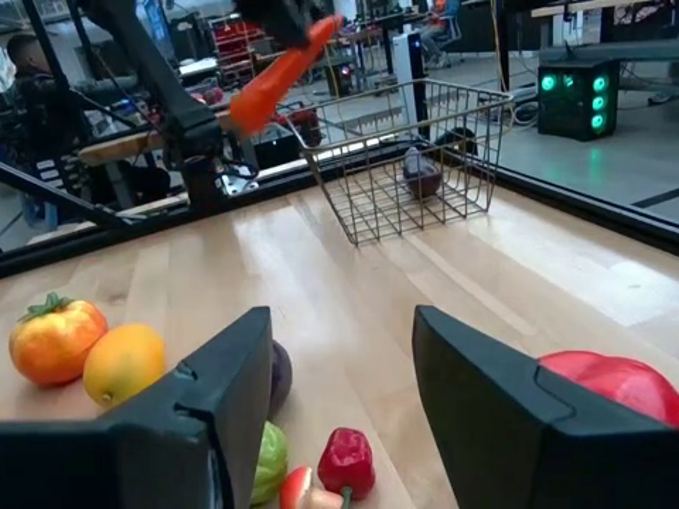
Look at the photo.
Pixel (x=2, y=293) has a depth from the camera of 63 centimetres.
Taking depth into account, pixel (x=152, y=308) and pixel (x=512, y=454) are 48 centimetres apart.
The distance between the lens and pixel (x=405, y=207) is 61 centimetres.
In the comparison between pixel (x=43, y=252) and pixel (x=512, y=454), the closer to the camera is pixel (x=512, y=454).
